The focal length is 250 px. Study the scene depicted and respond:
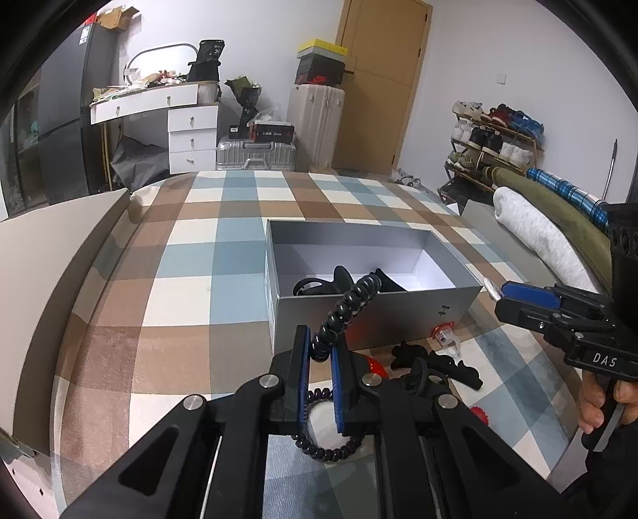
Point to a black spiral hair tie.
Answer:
(346, 306)

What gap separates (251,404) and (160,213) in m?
0.361

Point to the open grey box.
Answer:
[371,310]

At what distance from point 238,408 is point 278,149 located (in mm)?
1470

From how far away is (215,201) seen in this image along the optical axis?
368mm

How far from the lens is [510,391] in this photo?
0.564 ft

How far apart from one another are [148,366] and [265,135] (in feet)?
4.654

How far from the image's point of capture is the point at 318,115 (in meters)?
1.402

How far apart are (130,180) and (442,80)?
2.683 m

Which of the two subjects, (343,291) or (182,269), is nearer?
(343,291)

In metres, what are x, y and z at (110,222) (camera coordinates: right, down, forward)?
(-0.265, -0.064, 0.223)

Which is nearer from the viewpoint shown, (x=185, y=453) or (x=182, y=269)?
(x=185, y=453)

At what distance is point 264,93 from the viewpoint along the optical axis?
60.43 inches

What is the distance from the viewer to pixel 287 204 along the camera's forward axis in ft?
1.306

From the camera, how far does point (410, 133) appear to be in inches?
82.10

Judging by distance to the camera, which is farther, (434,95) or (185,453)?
(434,95)

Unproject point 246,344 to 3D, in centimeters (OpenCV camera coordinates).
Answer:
(-5.8, 5.6, 18.3)

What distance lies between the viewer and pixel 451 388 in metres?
0.176

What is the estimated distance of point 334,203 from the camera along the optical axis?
43.6 cm
